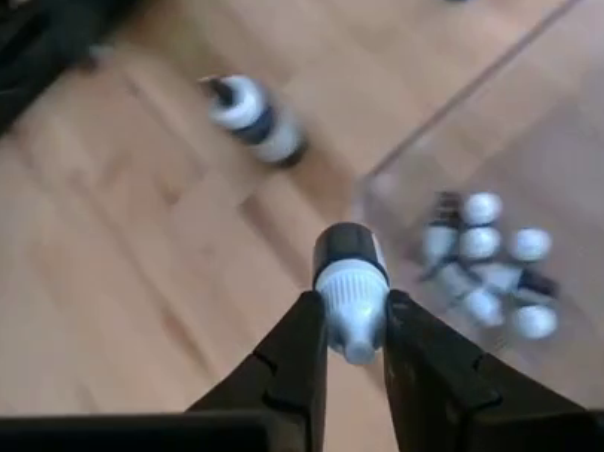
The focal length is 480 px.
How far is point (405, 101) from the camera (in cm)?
34.3
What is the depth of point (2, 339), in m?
0.42
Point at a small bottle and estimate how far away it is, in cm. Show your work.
Position in the image: (259, 122)
Edge pixels: (235, 138), (271, 98)
Size in pixels = √((271 − 235)² + (138 − 98)²) = 54 px
Actual size ≈ 3.3 cm
Distance = focal length × actual size ÷ size in pixels = 480 × 3.3 ÷ 54 = 29.3 cm
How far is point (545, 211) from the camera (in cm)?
30.6
